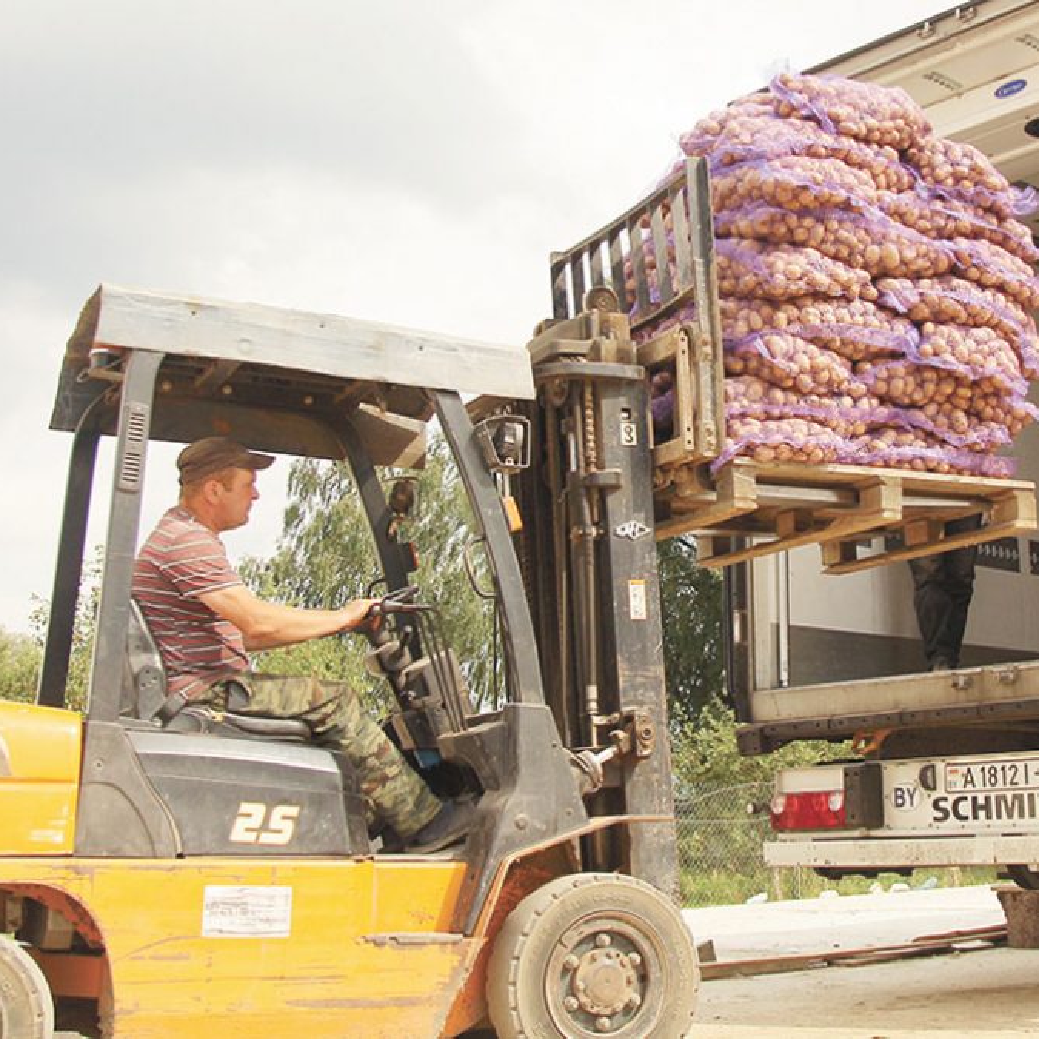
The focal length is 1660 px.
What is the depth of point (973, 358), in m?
5.508
